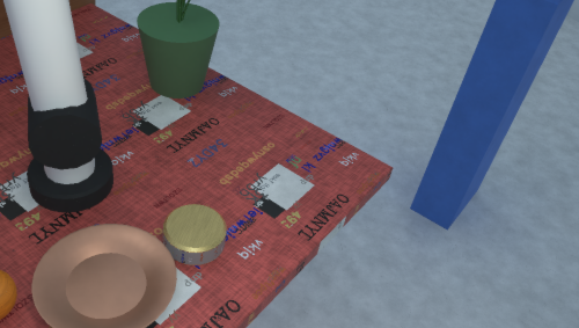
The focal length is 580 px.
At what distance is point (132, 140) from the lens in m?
0.926

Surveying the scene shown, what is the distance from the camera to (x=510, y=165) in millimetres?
2276

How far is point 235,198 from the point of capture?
0.866 meters

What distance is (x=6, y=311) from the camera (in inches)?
25.15

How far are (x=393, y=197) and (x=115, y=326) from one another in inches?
58.58

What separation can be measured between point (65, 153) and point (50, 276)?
6.17 inches

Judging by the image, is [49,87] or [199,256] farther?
[199,256]

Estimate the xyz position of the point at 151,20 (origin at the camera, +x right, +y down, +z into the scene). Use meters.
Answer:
(-0.237, -0.246, 0.969)

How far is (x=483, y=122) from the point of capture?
1.698 metres

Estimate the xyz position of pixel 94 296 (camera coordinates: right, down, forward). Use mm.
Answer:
(-241, 163, 699)

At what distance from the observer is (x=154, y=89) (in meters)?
1.030

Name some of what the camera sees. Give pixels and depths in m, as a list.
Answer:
- plate [104,282]: 0.716 m
- can [195,234]: 0.757 m

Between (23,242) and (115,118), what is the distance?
28.8 centimetres

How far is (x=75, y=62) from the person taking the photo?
2.244 ft

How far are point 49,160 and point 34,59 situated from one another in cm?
14.4

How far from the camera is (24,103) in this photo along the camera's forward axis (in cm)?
95.4
